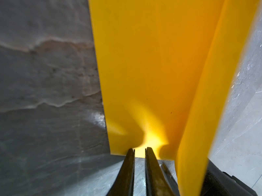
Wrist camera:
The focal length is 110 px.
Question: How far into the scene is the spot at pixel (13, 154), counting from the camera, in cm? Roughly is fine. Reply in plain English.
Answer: The spot at pixel (13, 154) sits 5 cm from the camera.

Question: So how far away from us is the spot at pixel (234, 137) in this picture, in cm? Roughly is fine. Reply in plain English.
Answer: The spot at pixel (234, 137) sits 57 cm from the camera.

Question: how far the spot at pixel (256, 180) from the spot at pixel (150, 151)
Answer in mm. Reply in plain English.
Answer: As the crow flies, the spot at pixel (256, 180) to the spot at pixel (150, 151) is 777 mm.

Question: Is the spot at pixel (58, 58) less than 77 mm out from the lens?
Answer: Yes.

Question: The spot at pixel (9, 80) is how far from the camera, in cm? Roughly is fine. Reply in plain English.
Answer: The distance from the camera to the spot at pixel (9, 80) is 4 cm.

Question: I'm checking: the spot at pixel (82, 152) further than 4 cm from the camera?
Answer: Yes.

